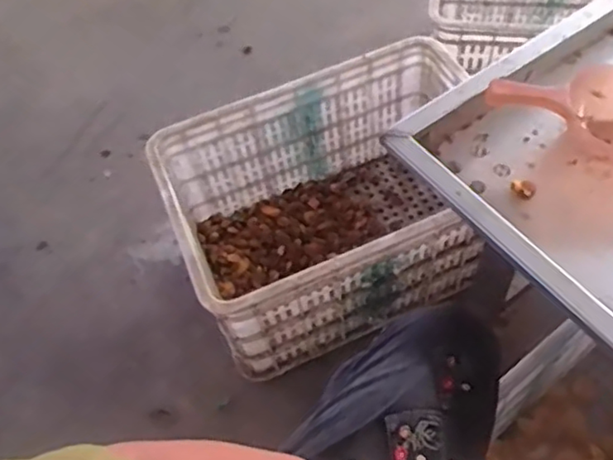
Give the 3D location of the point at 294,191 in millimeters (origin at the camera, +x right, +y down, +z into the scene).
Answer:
(-23, -77, 1233)

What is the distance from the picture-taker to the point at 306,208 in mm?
1197

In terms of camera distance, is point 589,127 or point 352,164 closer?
point 589,127

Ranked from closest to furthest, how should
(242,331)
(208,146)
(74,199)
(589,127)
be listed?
(589,127), (242,331), (208,146), (74,199)

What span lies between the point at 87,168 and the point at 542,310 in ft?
3.248

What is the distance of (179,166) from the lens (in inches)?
42.15

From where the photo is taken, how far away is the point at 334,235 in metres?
1.180

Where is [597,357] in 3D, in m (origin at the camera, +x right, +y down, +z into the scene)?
(0.473, 0.207, 1.005)

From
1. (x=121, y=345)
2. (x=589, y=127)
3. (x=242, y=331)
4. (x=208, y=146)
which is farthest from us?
(x=121, y=345)

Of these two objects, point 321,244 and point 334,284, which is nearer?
point 334,284

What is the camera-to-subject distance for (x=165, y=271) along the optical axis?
1212mm

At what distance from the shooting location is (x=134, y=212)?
129.1 cm

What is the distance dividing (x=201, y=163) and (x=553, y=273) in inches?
25.35

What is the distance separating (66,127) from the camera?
1.570 m

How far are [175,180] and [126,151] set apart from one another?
35.7 centimetres

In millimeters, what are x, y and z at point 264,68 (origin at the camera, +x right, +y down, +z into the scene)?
(-112, -428, 1620)

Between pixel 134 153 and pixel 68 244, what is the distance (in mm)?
248

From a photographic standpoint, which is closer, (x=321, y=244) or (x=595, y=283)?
(x=595, y=283)

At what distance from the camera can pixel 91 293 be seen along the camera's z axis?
124.6 cm

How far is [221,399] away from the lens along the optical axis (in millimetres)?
1070

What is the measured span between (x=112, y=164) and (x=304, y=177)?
44.4 centimetres

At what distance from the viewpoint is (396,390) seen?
0.617m

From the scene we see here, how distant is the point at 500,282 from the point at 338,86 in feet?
1.440
